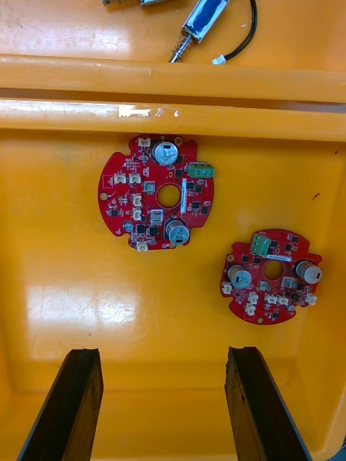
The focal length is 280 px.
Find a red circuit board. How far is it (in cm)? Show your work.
Location: (290, 250)
Opposite edges: (262, 324), (277, 229)
Size in the image = √((277 - 262)² + (324 - 229)²) = 96 px
Real size ≈ 9.1 cm
Depth = focal length · real size / size in the image = 280 · 9.1 / 96 = 26.5 cm
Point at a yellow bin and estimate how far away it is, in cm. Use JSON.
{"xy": [275, 127], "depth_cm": 15.5}
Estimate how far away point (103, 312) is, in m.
0.267
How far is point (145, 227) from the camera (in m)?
0.227
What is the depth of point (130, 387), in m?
0.302
